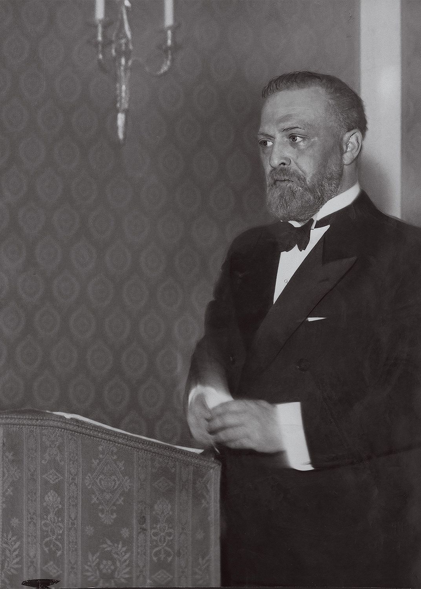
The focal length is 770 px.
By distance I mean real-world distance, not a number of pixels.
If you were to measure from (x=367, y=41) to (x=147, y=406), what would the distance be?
174cm

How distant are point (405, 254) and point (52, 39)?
1.66 m

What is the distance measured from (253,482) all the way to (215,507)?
0.18 metres

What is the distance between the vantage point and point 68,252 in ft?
9.95

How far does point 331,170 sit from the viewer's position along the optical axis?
302 centimetres

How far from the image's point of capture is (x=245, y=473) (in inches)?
115

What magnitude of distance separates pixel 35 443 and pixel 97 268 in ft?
2.34

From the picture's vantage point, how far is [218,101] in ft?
10.4

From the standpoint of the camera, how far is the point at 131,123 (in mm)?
3141

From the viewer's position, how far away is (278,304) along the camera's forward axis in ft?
9.86

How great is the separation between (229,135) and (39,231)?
2.83ft

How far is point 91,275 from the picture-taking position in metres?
3.04

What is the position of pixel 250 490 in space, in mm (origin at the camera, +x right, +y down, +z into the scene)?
(153, 744, 2920)

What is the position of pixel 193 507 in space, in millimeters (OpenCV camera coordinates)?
(-65, 812, 2928)

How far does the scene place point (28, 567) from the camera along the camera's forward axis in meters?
2.81

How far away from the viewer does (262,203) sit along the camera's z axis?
3.11 m

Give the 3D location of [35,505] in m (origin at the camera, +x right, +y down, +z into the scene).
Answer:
(-0.64, 0.78, 2.84)

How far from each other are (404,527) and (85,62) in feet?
7.28
